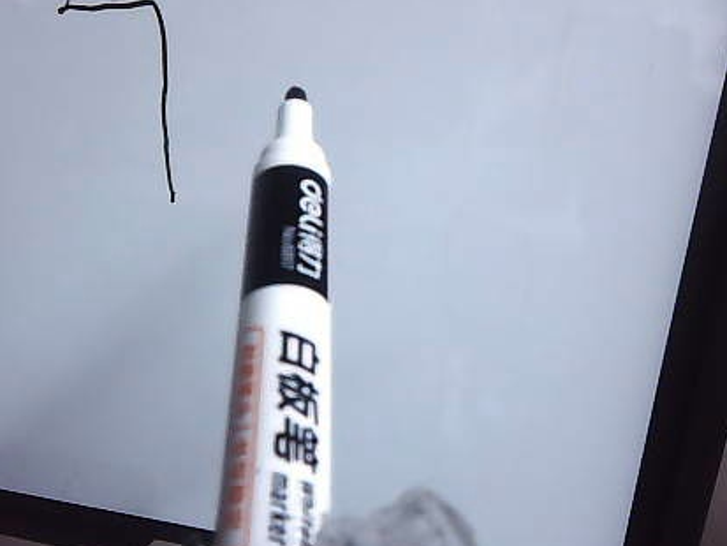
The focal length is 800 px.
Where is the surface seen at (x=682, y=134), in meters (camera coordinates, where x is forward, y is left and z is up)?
(0.403, -0.159, 0.069)

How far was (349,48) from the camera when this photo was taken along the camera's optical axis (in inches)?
16.43

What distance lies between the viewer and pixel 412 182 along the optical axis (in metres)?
0.44

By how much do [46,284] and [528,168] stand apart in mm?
310

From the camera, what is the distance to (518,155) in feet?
1.39

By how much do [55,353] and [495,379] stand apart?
28.7 cm

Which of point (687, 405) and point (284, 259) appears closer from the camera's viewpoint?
point (284, 259)

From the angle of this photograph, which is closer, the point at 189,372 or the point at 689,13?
the point at 689,13

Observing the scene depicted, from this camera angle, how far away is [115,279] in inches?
19.67

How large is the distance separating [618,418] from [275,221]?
1.260 feet

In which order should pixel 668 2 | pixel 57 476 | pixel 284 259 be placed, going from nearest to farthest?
pixel 284 259
pixel 668 2
pixel 57 476

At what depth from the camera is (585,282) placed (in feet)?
1.45

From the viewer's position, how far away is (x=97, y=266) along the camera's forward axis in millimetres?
499

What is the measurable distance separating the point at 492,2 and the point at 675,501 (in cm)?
29.3

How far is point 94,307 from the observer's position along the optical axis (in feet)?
1.67

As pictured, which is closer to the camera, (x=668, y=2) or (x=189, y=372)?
(x=668, y=2)

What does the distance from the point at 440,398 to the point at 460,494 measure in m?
0.07

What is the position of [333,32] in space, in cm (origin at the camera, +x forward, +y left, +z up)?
(41.6, 1.6, 12.6)

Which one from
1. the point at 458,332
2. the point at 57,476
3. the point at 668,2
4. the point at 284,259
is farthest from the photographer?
the point at 57,476

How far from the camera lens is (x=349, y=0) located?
408 millimetres

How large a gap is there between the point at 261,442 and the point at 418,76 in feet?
1.10

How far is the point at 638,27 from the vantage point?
0.39 m

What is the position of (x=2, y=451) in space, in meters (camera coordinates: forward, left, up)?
(0.571, 0.256, -0.127)
